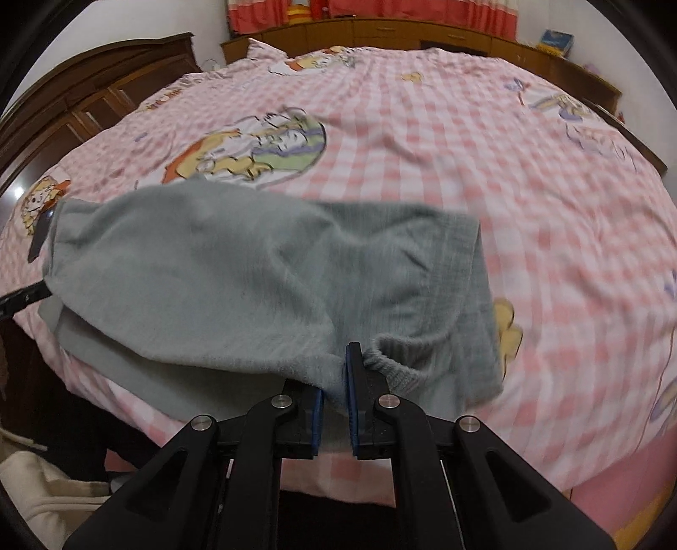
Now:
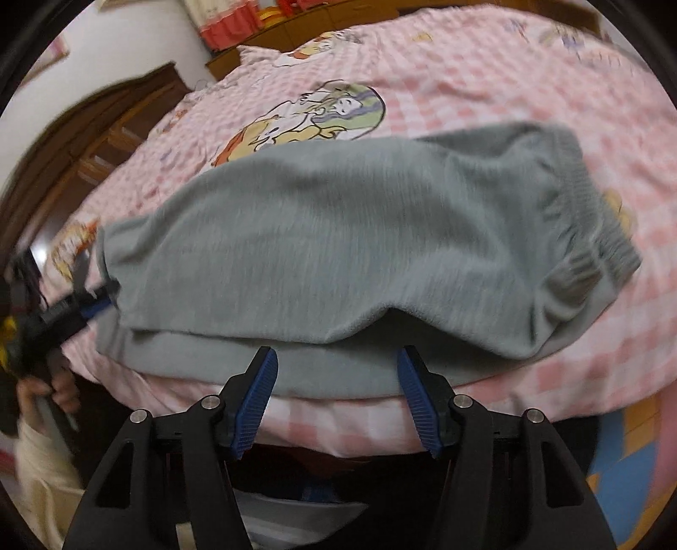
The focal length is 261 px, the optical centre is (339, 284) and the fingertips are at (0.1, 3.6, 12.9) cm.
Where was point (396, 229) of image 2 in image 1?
[240, 290]
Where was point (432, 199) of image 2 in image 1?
[268, 271]
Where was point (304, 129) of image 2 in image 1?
[241, 158]
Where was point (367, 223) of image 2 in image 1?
[224, 277]
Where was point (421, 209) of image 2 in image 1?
[259, 278]
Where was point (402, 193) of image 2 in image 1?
[249, 259]
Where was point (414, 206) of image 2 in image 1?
[255, 273]
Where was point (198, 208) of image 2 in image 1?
[129, 219]
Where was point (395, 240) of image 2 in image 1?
[236, 299]
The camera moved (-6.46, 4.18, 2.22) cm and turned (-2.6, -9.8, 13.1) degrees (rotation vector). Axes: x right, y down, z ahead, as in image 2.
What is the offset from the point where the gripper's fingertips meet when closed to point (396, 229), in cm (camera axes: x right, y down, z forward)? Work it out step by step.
In image 1: (240, 290)
Lens distortion: small
Without the rotation = (240, 290) rotated by (2.6, 9.8, -13.1) degrees = (291, 294)
Disparity in x = 291 - 396 = -105 px
Pixels from centre = 291 - 339 = -48 px
Depth = (focal length * move right - pixels from centre * move ahead) / disparity = (261 * (-6.46) - (-48) * 2.22) / (-105) = (-1686.06 - (-106.56)) / (-105) = -1579.5 / (-105) = 15.0 cm
Right of the camera ~ 3.4 cm
Down from the camera ~ -3.3 cm
From the fingertips = (right, down, depth) - fingertips = (3.4, -3.3, 15.0) - (0.1, 3.6, 12.9) = (3.3, -6.9, 2.1) cm
Is that point where the fingertips would close? no
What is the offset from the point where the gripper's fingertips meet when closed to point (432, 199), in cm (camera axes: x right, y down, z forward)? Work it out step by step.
In image 1: (268, 271)
Lens distortion: too large to triangulate
Estimated depth ~ 13.9 cm
Right of the camera ~ 5.4 cm
Down from the camera ~ -4.9 cm
From the fingertips = (right, down, depth) - fingertips = (5.4, -4.9, 13.9) - (0.1, 3.6, 12.9) = (5.3, -8.5, 1.0) cm
Is that point where the fingertips would close? no
